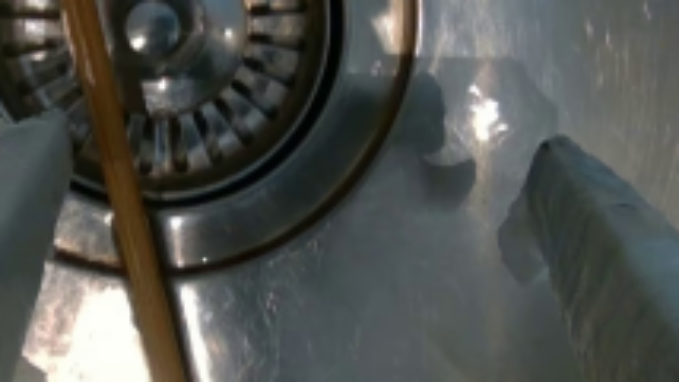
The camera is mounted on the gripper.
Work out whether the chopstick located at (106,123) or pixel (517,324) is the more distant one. pixel (517,324)
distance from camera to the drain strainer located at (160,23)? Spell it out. fifteen centimetres
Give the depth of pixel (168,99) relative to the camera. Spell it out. fifteen centimetres
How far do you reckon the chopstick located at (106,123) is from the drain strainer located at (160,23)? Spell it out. three centimetres
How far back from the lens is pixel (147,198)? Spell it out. fifteen centimetres
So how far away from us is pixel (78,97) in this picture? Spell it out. fifteen centimetres
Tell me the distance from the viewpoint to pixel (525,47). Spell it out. sixteen centimetres
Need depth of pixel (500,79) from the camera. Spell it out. seventeen centimetres
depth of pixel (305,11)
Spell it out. fifteen centimetres
